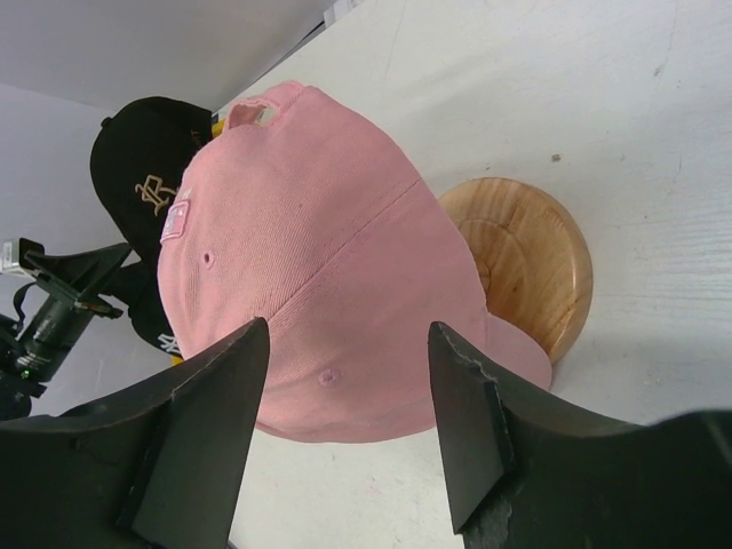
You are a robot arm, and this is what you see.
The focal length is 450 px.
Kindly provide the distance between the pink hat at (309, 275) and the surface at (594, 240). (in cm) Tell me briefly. Estimated: 20.9 centimetres.
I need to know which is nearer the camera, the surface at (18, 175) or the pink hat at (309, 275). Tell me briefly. The pink hat at (309, 275), by the look of it.
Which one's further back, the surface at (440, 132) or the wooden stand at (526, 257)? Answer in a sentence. The surface at (440, 132) is the more distant one.
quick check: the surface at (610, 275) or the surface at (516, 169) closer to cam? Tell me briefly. The surface at (610, 275), by the look of it.
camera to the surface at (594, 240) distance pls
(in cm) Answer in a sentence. It's 28.9 centimetres away.
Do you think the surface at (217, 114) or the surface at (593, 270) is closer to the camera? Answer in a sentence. The nearer one is the surface at (593, 270).
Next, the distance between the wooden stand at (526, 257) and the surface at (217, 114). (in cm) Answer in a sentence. The distance is about 64.9 centimetres.
